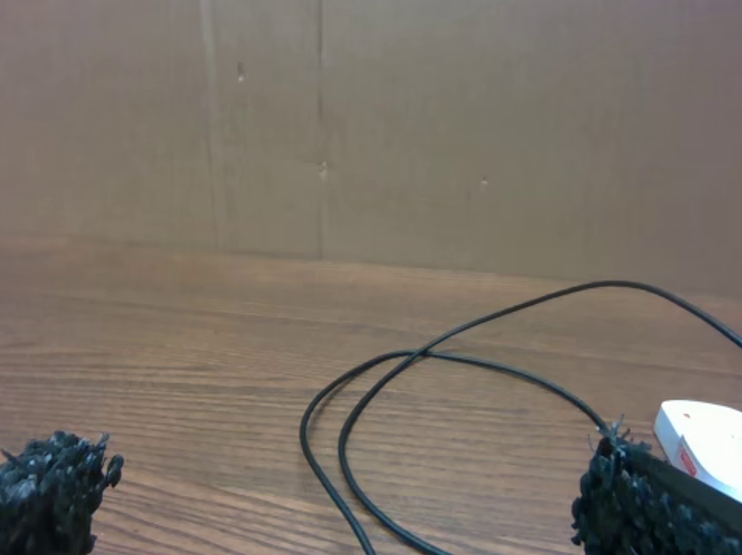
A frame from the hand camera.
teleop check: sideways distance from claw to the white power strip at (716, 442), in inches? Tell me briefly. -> 8.3 inches to the right, approximately.
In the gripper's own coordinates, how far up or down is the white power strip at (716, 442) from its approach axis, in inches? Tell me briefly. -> You'd move 5.3 inches down.
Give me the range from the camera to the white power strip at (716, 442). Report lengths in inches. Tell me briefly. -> About 11.3 inches.
